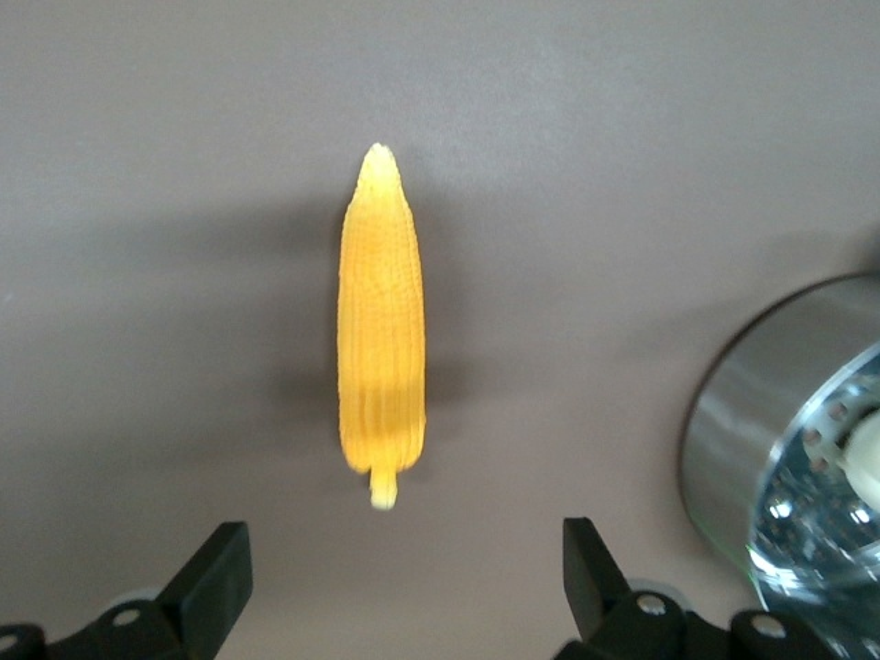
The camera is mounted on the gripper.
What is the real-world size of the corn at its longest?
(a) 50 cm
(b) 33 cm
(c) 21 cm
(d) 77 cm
c
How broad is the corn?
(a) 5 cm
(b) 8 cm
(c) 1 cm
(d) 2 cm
a
